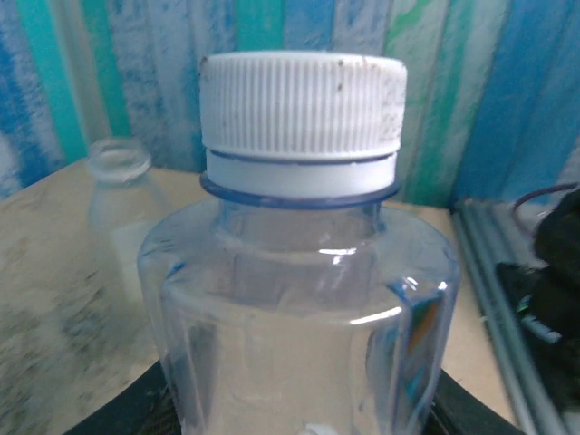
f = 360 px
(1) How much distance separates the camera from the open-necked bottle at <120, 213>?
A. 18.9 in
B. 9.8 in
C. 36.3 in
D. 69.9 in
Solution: B
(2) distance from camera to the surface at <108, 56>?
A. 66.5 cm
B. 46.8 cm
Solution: A
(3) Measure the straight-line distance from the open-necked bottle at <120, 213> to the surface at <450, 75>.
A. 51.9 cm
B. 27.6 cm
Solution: A
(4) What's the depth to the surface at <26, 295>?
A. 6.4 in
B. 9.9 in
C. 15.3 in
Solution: C
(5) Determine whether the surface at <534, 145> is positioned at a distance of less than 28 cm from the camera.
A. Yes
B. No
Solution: B
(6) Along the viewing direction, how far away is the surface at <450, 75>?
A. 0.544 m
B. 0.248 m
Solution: A
